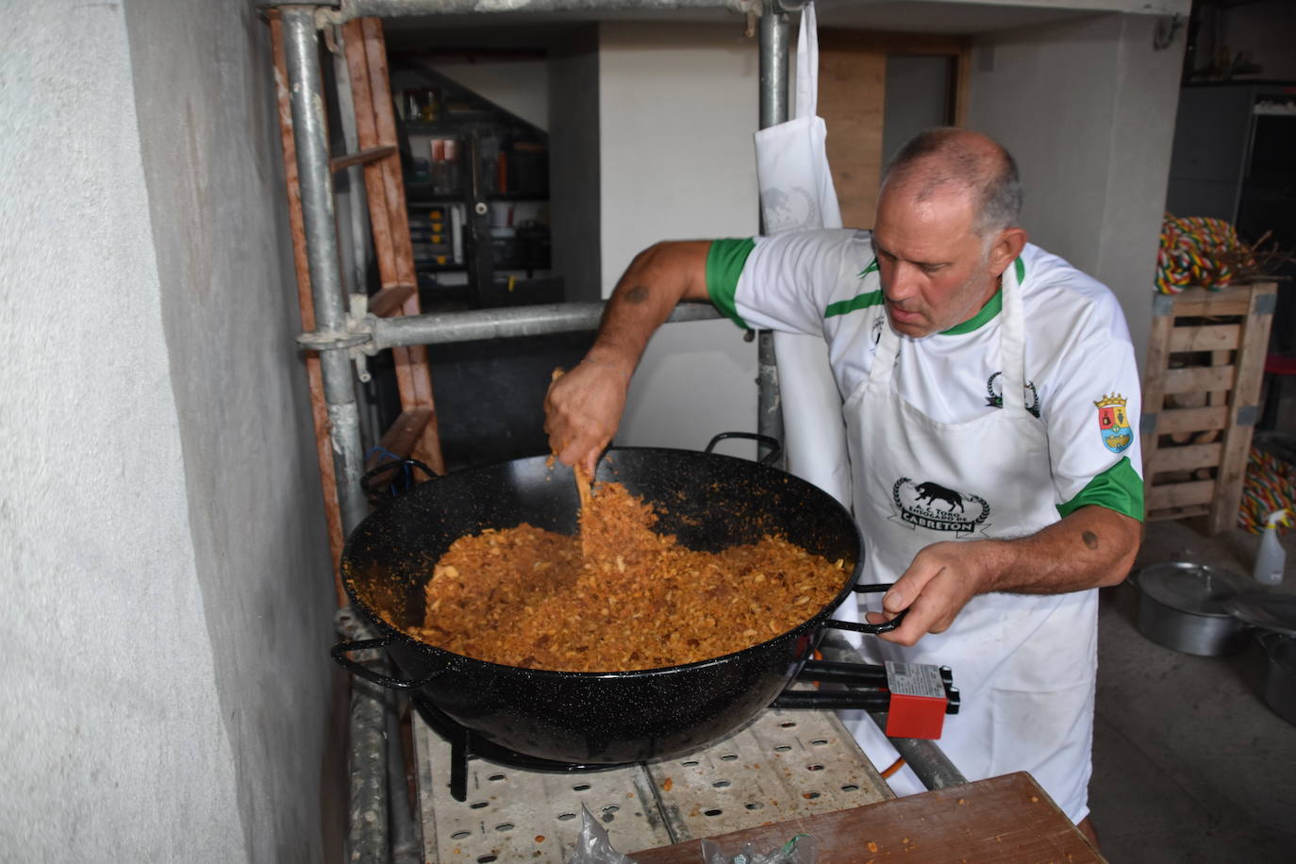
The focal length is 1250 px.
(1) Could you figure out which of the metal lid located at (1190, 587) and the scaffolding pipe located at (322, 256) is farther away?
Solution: the metal lid
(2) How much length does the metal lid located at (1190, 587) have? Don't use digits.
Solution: thirty-three centimetres
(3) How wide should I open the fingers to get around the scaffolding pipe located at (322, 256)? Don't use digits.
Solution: four centimetres
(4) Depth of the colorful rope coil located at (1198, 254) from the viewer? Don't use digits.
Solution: four hundred twenty-four centimetres
